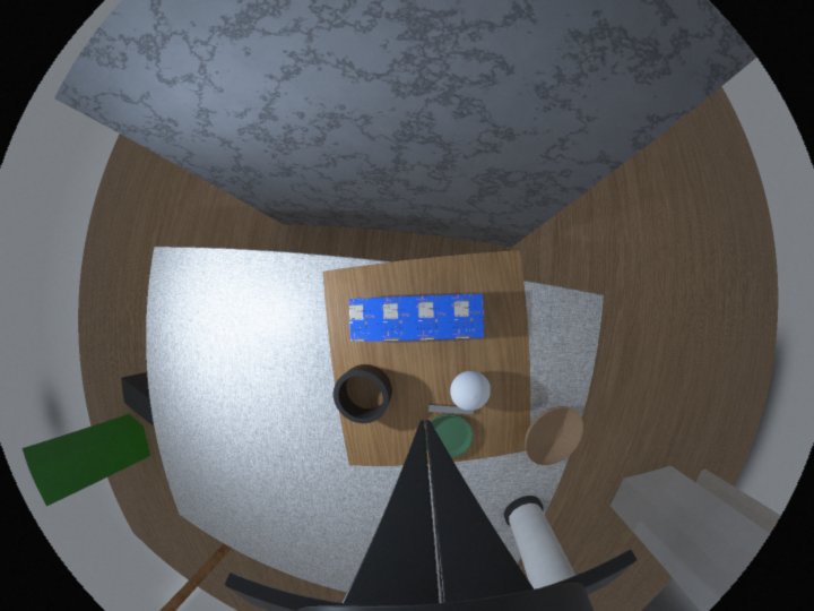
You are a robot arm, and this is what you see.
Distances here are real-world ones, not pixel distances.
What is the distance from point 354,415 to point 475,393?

8.1 in

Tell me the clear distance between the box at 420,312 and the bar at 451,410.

4.8 in

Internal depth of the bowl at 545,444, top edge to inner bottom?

1.3 in

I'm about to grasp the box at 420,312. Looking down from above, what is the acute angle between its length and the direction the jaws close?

2 degrees

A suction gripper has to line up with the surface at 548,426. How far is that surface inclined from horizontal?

0 degrees

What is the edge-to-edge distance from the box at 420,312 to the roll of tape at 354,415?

1.9 in

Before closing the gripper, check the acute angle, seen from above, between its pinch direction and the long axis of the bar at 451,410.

5 degrees

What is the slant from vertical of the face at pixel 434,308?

90 degrees

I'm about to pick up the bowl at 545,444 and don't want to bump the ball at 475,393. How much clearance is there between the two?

4.2 in

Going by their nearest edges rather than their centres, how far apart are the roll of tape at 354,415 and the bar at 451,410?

2.7 in

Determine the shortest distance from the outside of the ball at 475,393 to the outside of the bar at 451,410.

0.5 in

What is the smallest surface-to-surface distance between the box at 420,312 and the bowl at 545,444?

7.4 in

